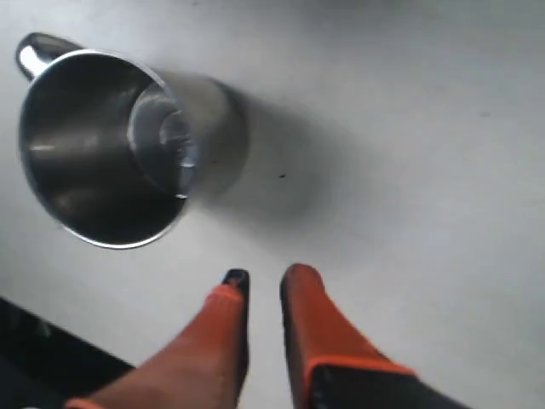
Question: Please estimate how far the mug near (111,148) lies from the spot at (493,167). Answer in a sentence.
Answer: The estimated distance from the spot at (493,167) to the mug near (111,148) is 19.9 centimeters.

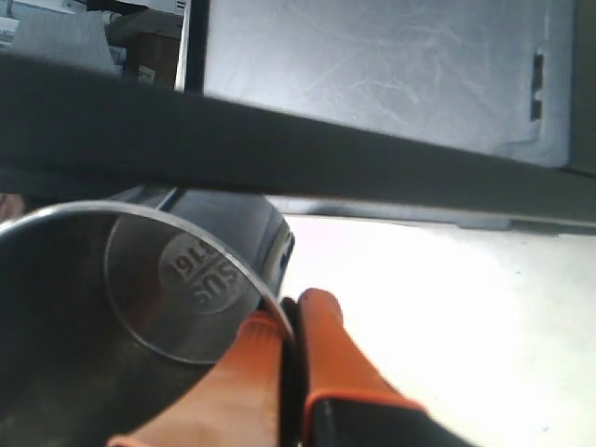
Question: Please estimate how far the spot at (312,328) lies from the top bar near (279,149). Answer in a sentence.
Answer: The estimated distance from the top bar near (279,149) to the spot at (312,328) is 4.7 centimeters.

